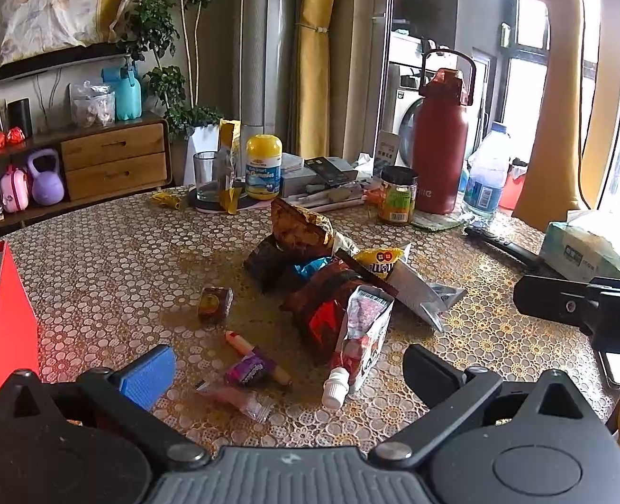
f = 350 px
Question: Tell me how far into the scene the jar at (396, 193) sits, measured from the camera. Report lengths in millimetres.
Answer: The distance from the camera to the jar at (396, 193) is 540 millimetres.

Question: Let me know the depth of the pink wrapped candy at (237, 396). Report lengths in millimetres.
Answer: The distance between the lens and the pink wrapped candy at (237, 396) is 257 millimetres.

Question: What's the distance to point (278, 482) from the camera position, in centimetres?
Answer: In camera coordinates, point (278, 482) has a depth of 5.1 centimetres.

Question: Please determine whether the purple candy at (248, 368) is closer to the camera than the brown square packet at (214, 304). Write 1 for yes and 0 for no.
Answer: 1

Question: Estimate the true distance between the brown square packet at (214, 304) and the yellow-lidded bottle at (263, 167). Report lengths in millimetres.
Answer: Straight-line distance, the brown square packet at (214, 304) to the yellow-lidded bottle at (263, 167): 309 millimetres.

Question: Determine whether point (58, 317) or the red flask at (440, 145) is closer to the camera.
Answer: Of point (58, 317) and the red flask at (440, 145), the shallower in depth is point (58, 317).

